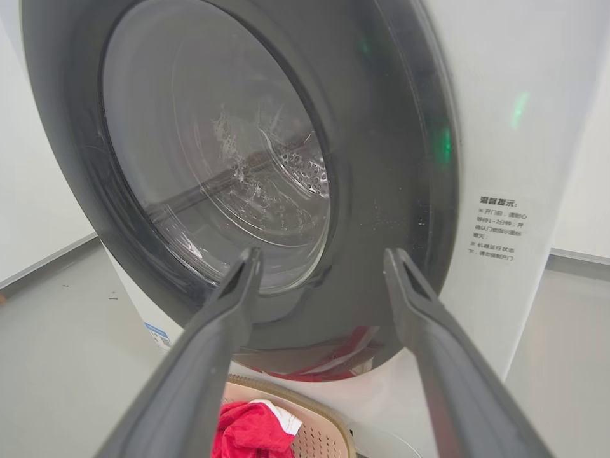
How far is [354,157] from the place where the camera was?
0.653 ft

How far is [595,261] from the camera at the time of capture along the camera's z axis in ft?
2.329

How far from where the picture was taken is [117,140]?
372 millimetres

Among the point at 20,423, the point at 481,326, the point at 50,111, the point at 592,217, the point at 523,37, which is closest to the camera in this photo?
the point at 523,37

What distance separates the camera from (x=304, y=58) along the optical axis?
0.188 metres

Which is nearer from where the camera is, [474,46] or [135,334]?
[474,46]

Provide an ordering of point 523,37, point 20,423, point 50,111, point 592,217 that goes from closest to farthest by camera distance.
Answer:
point 523,37, point 50,111, point 20,423, point 592,217

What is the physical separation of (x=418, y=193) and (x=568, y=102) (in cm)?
9.1

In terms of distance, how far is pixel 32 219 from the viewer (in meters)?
0.941

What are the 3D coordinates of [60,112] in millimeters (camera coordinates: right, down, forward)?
(-269, -128, 346)

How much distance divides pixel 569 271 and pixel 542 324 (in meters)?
0.223

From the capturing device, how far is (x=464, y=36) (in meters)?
0.179

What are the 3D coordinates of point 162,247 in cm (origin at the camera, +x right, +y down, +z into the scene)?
(-19.1, 2.6, 41.8)

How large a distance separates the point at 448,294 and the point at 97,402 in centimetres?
71.7

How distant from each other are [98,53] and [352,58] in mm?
258

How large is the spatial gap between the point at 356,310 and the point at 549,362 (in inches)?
23.59

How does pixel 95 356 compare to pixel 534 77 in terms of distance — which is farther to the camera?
pixel 95 356

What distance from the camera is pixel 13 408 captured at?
0.600 m

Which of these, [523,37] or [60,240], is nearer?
[523,37]

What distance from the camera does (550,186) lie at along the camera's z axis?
0.599 feet

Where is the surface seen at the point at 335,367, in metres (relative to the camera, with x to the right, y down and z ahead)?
(0.029, 0.133, 0.287)

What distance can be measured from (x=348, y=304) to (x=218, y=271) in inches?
8.09

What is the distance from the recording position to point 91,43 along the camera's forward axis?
28.7cm
